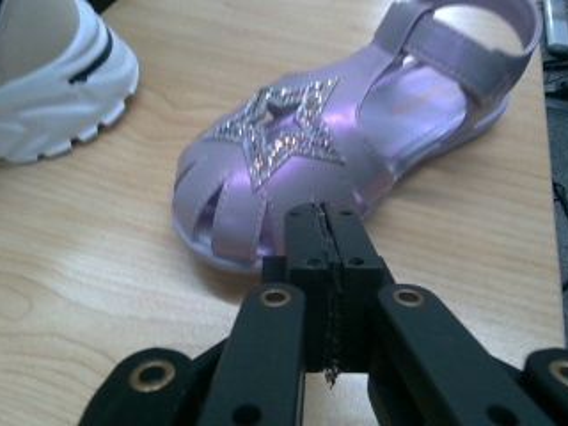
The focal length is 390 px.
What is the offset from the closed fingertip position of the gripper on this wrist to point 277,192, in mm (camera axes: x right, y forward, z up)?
(-11, 18, 13)

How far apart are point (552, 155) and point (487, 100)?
105.6cm

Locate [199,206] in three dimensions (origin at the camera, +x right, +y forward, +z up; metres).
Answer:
(-0.029, 0.135, 0.002)

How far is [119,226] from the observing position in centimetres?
16.6

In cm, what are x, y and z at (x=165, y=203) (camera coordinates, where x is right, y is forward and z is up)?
(-5.3, 17.3, 0.4)

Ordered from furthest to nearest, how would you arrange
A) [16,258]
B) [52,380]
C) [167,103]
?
[167,103] → [16,258] → [52,380]

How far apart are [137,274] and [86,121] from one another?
8.5 cm

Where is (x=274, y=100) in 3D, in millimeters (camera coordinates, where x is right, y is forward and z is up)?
(-4, 145, 42)

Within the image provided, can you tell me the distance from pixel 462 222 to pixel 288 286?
0.120 metres

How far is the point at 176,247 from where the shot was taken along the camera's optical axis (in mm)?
160

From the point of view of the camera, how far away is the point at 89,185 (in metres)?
0.179

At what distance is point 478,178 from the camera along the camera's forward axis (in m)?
0.181

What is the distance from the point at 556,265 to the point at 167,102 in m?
0.201

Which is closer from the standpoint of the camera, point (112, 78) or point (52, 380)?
point (52, 380)

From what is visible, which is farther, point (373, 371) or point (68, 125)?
point (68, 125)

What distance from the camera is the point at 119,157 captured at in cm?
18.9

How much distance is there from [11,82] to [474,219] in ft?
0.677

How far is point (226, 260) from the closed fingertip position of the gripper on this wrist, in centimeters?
4.2

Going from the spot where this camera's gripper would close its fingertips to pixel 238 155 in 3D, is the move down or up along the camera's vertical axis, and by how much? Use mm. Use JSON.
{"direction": "up", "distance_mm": 27}

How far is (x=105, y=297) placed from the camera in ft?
0.486

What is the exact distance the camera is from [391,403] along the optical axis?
6.8 cm

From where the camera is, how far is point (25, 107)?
0.169 m

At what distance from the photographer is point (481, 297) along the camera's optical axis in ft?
0.483

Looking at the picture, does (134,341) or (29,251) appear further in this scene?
(29,251)

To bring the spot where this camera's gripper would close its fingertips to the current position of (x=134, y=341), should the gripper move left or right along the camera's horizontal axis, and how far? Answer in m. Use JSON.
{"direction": "left", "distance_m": 0.063}

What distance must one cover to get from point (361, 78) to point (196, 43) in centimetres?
14.1

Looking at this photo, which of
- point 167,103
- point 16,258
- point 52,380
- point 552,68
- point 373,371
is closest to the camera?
point 373,371
